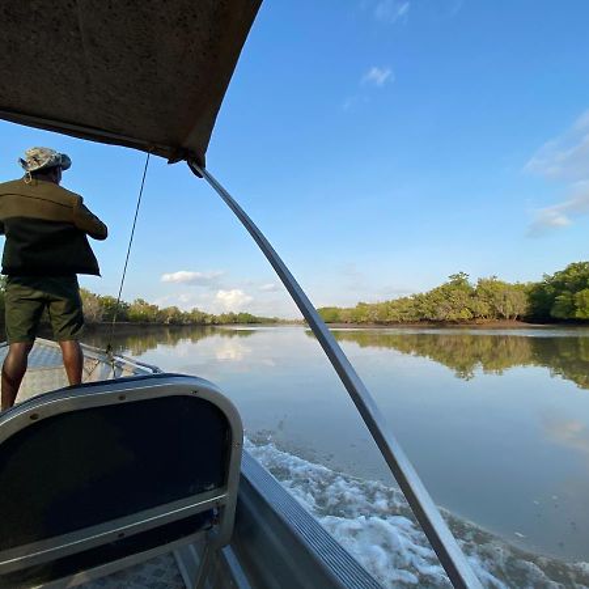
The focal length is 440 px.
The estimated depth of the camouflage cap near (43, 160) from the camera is 263 cm.
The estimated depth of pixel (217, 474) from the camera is 221 cm.
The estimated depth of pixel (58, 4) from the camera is 220 cm.
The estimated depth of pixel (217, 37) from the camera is 223 cm.
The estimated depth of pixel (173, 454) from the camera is 218 cm.
